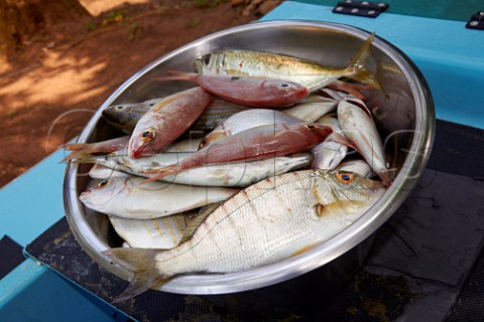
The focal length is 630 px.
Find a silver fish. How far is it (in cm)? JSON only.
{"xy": [257, 226], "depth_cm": 65.8}
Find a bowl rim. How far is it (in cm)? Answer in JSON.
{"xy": [315, 253], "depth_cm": 60.3}
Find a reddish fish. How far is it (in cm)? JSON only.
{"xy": [253, 145], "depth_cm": 71.0}
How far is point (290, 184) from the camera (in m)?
0.678
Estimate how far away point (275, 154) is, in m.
0.708
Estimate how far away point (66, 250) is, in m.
0.882
